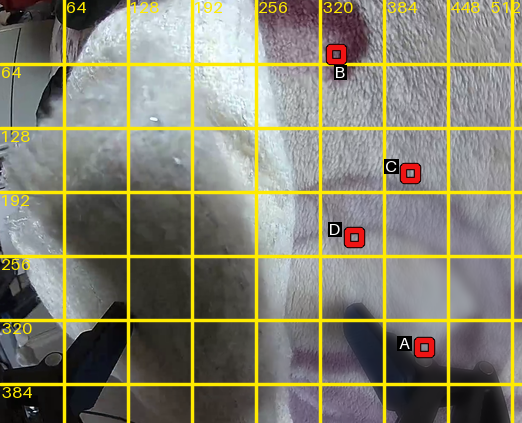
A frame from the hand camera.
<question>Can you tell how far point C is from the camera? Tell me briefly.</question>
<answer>Around 3.6 in.</answer>
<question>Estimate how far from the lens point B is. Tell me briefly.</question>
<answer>Depth: 3.8 in.</answer>
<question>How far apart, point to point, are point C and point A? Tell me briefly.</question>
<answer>That's roughly 3.2 in.</answer>
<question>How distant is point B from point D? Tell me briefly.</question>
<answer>Best guess: 3.3 in.</answer>
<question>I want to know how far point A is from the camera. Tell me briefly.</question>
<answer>Estimated at 3.7 in.</answer>
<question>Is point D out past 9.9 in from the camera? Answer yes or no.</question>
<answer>no</answer>
